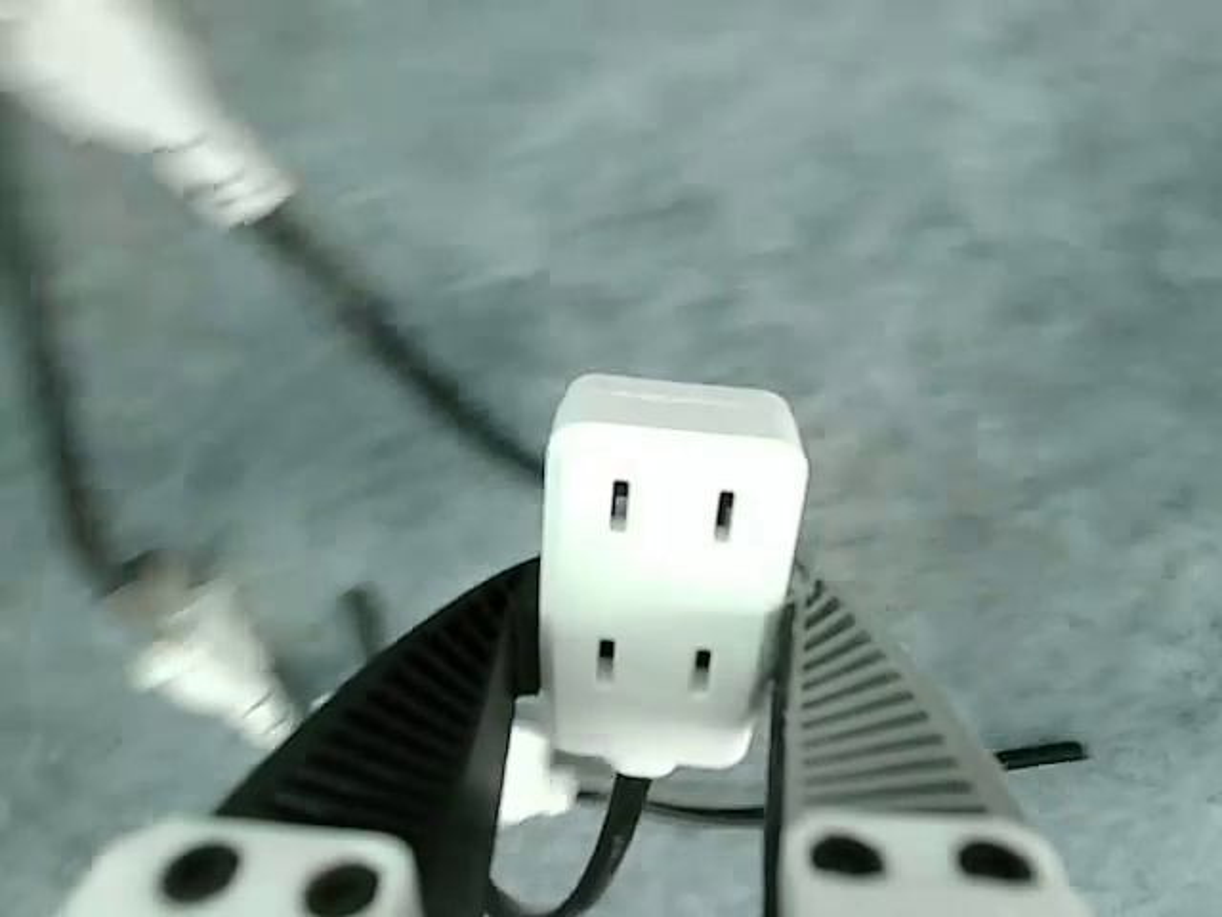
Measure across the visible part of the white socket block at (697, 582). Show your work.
Real size ≈ 3.1 cm
Edge pixels: (541, 568), (785, 591)
Size in the image = √((785 - 541)² + (591 - 568)²) = 245 px
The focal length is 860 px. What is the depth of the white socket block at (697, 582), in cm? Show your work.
Depth = focal length · real size / size in the image = 860 · 3.1 / 245 = 10.9 cm
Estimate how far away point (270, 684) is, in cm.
19.6
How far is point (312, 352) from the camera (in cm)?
15.6
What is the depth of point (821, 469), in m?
0.17
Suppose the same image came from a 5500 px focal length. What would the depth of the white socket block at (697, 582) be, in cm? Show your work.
Depth = focal length · real size / size in the image = 5500 · 3.1 / 245 = 69.6 cm
